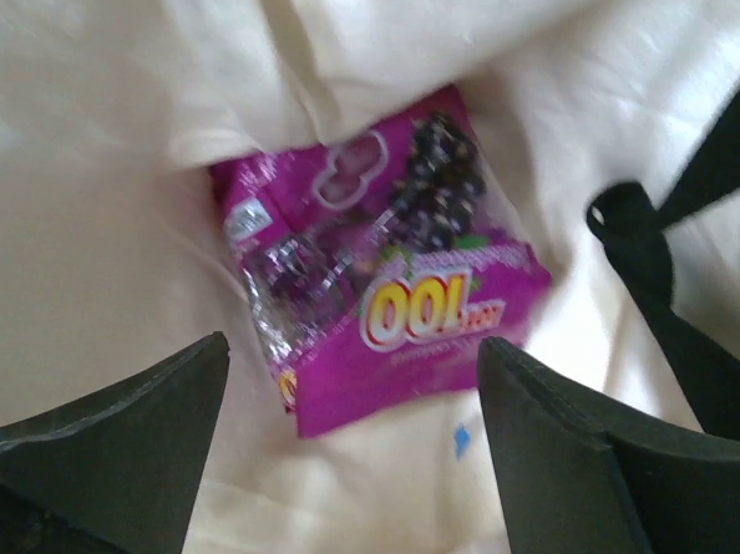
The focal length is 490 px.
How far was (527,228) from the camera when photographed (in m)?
0.27

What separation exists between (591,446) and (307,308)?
164 mm

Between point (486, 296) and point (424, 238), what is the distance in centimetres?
4.1

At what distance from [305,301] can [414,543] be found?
0.18m

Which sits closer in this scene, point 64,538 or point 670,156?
point 64,538

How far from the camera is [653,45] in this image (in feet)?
0.81

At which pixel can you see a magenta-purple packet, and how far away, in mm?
[385, 306], 217 mm

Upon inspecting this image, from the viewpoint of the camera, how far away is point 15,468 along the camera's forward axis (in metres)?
0.06

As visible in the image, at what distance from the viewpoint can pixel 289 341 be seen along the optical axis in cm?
22.6

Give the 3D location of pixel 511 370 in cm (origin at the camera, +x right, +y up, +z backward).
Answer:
(3.4, -2.3, -11.8)

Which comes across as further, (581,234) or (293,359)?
(581,234)

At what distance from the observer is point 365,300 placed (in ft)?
0.71

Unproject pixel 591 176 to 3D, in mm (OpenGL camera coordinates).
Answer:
(119, 54, -260)

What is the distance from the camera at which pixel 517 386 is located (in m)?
0.11

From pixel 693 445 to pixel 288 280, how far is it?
185mm

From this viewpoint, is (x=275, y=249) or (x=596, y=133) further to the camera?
(x=596, y=133)

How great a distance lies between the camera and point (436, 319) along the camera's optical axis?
224 mm

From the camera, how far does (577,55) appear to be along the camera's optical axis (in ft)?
0.87
